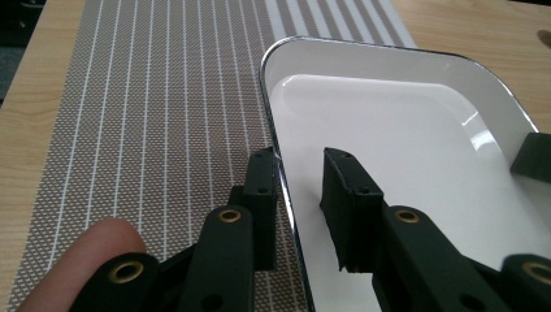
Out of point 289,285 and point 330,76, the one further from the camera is point 330,76.
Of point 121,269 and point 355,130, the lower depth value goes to point 121,269.
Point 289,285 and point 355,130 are 98 mm apart.
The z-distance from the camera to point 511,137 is 178 mm.
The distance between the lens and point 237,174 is 174 mm.
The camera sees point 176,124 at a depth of 183 mm.
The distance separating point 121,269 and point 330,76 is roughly 172 mm.
